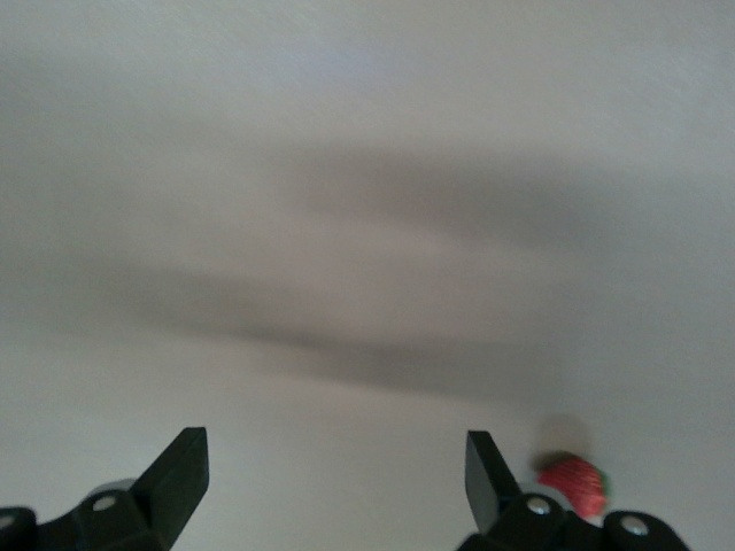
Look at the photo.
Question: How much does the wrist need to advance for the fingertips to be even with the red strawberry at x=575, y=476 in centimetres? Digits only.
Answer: 8.9

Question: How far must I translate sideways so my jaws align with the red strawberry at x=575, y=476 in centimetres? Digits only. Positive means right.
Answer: 13.3

